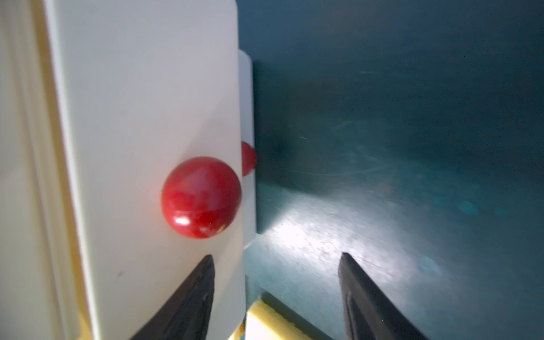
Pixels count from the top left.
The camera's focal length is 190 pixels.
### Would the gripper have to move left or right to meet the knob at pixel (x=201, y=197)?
Left, I think.

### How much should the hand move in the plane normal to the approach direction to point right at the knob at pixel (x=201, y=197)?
Move 3.5 cm left and 3.2 cm up.

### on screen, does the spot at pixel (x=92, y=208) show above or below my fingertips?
The spot at pixel (x=92, y=208) appears above the fingertips in the picture.

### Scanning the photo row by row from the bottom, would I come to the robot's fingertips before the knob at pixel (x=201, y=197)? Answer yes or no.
Yes.

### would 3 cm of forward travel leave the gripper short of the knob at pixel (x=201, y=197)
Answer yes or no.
No

